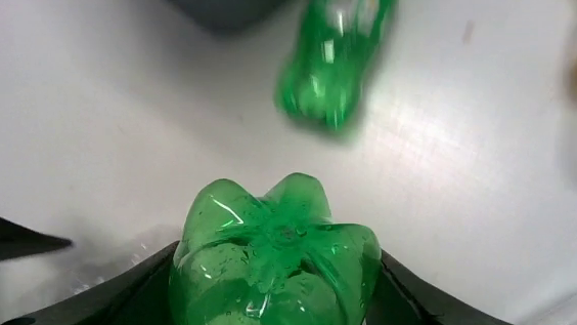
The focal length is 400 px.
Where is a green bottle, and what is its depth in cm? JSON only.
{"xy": [320, 83], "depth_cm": 27.6}
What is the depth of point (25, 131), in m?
0.41
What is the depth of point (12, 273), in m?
0.41
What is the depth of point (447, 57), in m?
0.30
